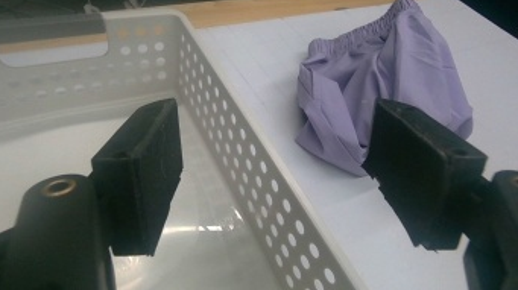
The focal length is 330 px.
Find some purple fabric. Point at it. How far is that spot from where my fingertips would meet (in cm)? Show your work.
Where the fingertips would meet: pixel (273, 130), depth ~ 10.8 cm
Purple fabric: pixel (386, 61), depth ~ 29.6 cm
Ahead = object depth - fingertip depth = 29.6 - 10.8 = 18.8 cm
Right of the fingertips ~ 11.0 cm
Down from the fingertips ~ -7.0 cm
Straight-line distance = sqrt(ahead**2 + right**2 + down**2) = sqrt(18.8**2 + 11.0**2 + (-7.0)**2) = 22.9 cm
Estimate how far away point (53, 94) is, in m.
0.28
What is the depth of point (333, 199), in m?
0.29
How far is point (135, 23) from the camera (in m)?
0.28
